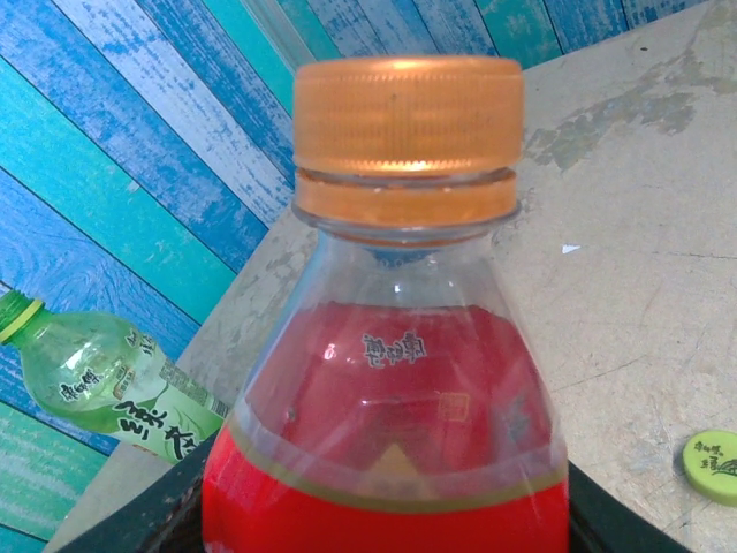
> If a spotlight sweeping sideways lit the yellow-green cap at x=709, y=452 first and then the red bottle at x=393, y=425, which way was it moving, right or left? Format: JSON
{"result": "left"}
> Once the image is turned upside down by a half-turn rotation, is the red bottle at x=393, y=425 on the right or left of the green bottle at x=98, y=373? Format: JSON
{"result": "left"}
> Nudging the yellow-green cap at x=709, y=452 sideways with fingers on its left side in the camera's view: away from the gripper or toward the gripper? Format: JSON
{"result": "away from the gripper"}
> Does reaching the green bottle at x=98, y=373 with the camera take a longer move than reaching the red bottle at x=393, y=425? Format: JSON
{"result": "yes"}
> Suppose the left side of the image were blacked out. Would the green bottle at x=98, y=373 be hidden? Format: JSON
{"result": "yes"}
